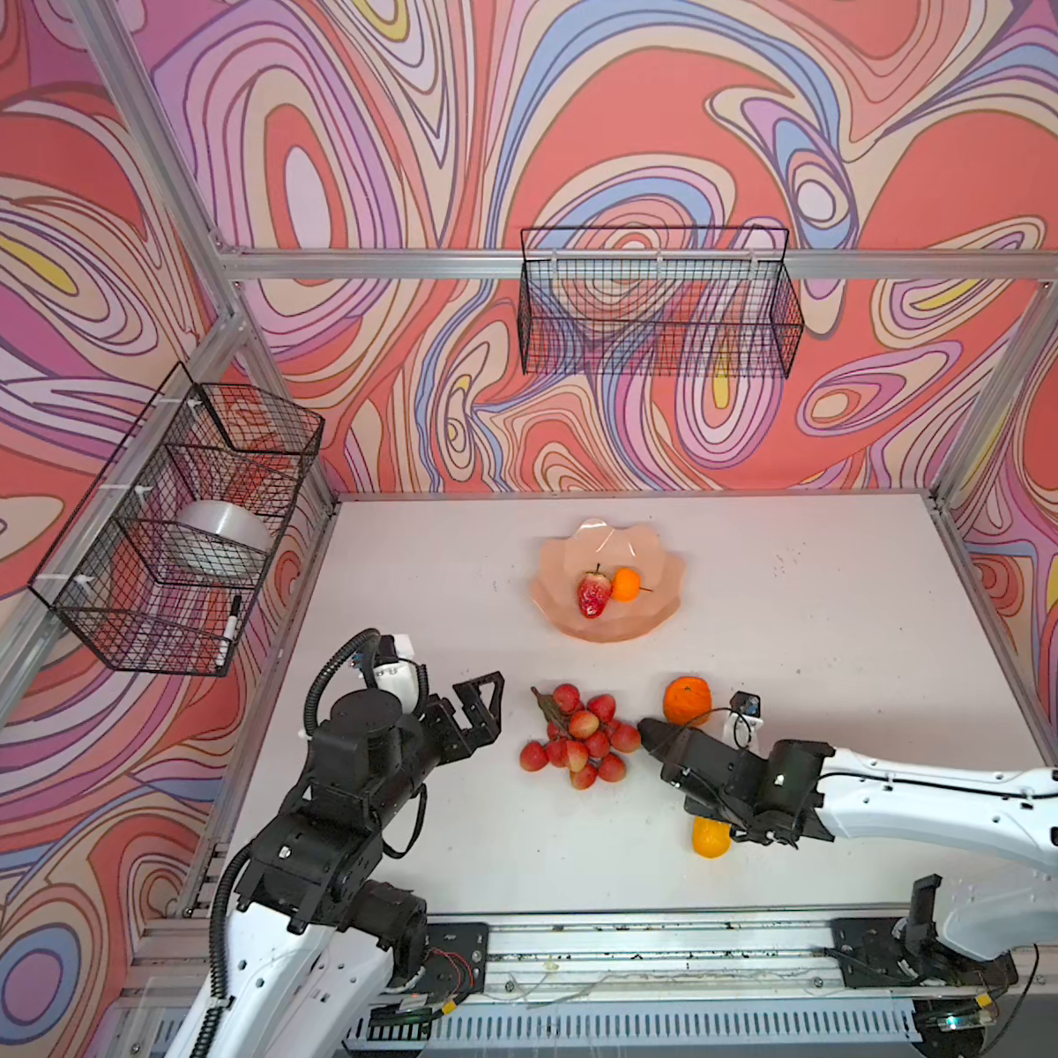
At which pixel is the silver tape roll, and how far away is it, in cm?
(220, 536), 71.6 cm
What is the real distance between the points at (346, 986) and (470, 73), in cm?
99.5
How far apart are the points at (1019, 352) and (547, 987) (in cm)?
113.1
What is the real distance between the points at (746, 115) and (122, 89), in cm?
73.7
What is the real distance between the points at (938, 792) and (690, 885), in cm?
40.9
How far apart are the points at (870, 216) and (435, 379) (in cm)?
70.9
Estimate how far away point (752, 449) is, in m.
1.210
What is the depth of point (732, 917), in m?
0.776
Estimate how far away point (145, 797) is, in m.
0.780
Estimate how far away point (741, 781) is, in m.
0.624
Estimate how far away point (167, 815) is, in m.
0.814
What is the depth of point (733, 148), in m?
0.840
